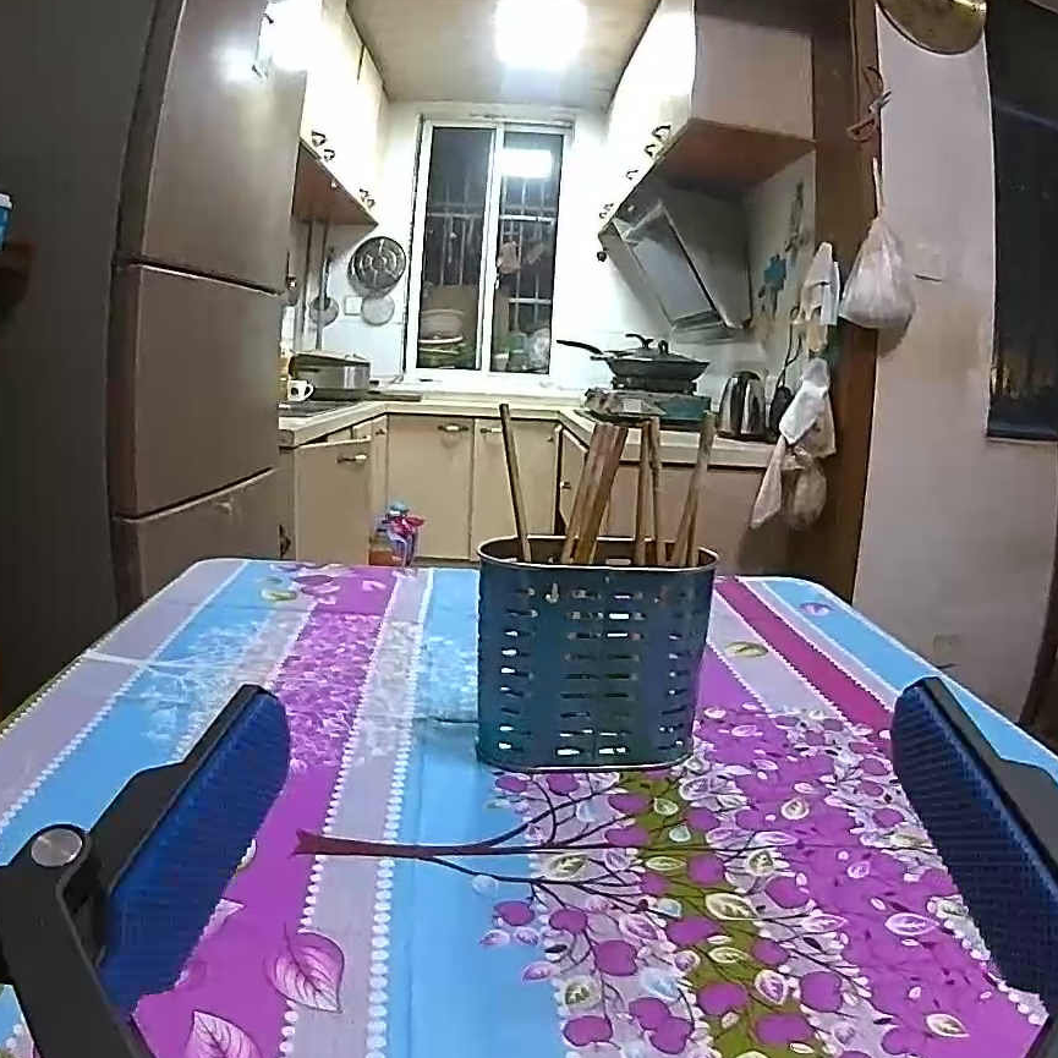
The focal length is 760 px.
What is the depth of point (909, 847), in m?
0.372
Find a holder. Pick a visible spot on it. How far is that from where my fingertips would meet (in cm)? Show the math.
Where the fingertips would meet: pixel (585, 663), depth ≈ 13.1 cm
Holder: pixel (591, 669), depth ≈ 45.0 cm
Forward = object depth - fingertip depth = 45.0 - 13.1 = 31.9 cm
Right of the fingertips ≈ 0.3 cm
Down from the fingertips ≈ 8.9 cm
Total distance = √(forward² + right² + down²) = √(31.9² + 0.3² + 8.9²) = 33.1 cm
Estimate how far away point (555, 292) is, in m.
3.827
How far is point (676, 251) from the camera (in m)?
2.655
